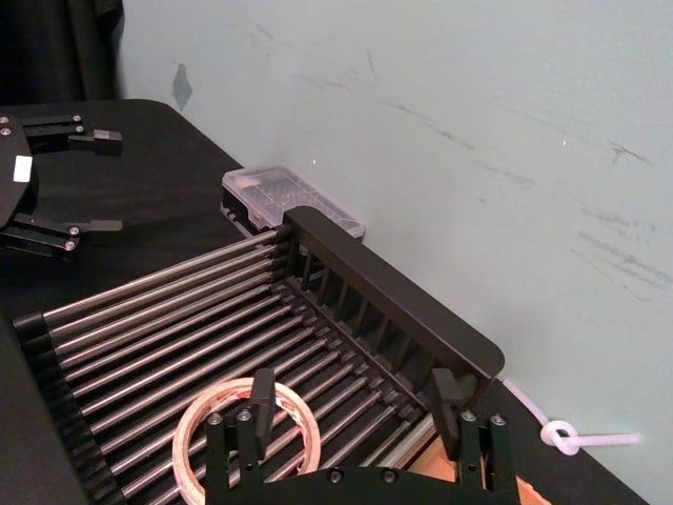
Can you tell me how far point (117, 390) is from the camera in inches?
11.27

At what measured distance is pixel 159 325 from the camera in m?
0.321

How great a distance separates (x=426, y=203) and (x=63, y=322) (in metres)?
0.294

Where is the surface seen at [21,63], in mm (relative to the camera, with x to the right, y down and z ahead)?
(-599, -368, 775)

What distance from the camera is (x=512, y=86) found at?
28.8 centimetres

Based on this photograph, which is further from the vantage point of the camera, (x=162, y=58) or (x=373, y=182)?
(x=162, y=58)

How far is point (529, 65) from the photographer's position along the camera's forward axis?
276mm

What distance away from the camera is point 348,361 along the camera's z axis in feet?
1.139

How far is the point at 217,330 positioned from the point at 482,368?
213 mm

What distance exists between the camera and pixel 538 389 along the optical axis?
13.65 inches

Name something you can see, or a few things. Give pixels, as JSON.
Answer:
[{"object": "white ring", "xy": [310, 435]}]

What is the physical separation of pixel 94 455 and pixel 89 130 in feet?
0.729

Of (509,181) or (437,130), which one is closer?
(509,181)

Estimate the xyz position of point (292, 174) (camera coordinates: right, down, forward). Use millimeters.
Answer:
(-57, -104, 509)

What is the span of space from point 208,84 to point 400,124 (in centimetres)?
37.1

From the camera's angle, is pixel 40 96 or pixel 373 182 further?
pixel 40 96

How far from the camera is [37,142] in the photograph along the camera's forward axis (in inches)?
11.35

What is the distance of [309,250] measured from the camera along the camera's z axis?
358 millimetres
